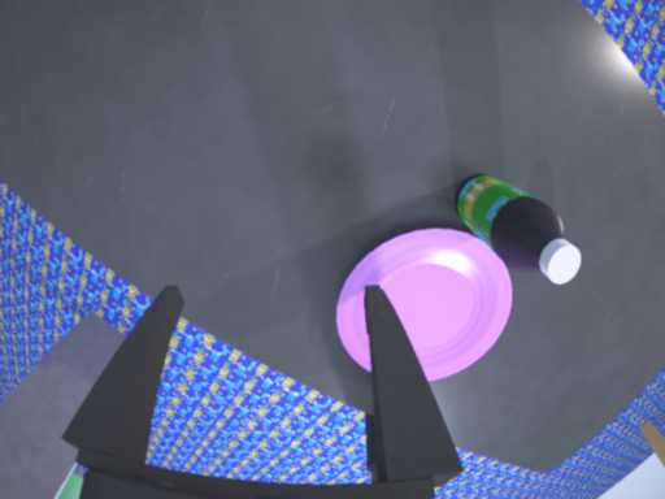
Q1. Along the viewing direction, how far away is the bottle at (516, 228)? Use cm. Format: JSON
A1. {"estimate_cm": 24}

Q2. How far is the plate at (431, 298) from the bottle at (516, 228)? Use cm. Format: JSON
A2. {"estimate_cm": 20}

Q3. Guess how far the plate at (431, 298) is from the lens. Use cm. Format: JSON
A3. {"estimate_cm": 42}

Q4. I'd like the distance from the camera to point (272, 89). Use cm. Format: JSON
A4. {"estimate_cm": 34}

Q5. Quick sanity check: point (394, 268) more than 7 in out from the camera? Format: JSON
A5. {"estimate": true}

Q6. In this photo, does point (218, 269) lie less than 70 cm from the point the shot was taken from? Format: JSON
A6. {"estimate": true}

